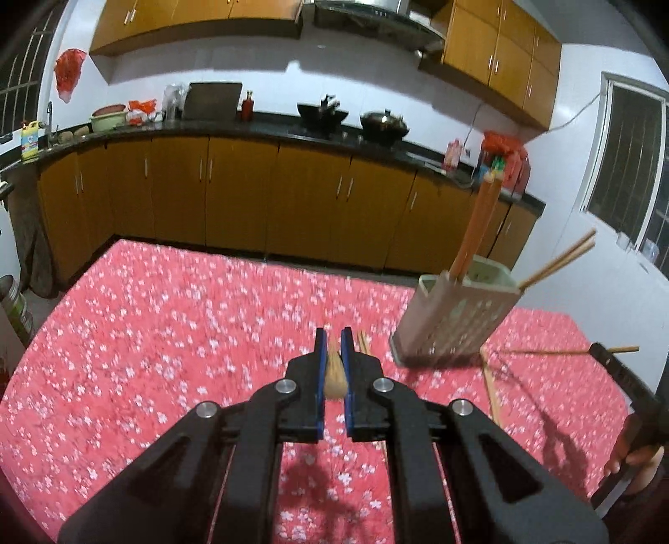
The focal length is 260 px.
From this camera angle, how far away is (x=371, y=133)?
141.4 centimetres

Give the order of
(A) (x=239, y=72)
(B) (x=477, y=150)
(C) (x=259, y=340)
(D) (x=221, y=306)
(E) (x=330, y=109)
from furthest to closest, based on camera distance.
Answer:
(B) (x=477, y=150), (A) (x=239, y=72), (E) (x=330, y=109), (D) (x=221, y=306), (C) (x=259, y=340)

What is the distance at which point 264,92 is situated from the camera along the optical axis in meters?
1.429

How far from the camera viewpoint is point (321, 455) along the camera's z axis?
0.197m

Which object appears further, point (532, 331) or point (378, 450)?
point (532, 331)

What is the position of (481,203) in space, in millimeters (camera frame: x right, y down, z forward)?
(106, -50, 158)

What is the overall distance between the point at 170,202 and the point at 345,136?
44.06 inches

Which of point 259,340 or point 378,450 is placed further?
point 259,340

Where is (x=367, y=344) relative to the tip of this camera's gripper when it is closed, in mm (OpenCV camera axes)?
(46, 60, 201)

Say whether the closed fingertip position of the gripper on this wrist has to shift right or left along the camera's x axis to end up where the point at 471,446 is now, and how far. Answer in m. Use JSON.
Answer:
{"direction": "right", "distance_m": 0.035}

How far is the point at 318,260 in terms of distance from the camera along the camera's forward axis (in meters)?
1.602

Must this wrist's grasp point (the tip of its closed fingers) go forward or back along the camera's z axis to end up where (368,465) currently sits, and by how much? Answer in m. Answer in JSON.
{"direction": "forward", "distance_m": 0.064}

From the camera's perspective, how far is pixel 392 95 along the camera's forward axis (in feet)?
4.973

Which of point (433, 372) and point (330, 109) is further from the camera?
point (330, 109)

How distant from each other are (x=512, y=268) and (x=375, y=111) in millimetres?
1668

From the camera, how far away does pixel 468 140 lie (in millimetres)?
1723

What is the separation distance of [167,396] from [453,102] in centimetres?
228.2

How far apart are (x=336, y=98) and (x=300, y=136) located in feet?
2.137

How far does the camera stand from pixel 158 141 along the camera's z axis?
1034 millimetres

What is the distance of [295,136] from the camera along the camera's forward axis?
1.167 metres

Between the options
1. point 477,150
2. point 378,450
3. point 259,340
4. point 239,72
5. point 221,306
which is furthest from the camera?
point 477,150

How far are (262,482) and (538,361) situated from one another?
0.545 meters

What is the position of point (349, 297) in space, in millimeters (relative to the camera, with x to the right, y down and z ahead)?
(25, 38, 406)

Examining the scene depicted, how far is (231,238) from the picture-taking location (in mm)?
1443

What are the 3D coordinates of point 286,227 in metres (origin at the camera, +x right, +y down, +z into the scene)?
(-0.271, -0.263, 1.440)

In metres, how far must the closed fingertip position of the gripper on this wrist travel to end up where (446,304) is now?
0.167

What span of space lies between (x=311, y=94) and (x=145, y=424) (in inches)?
75.27
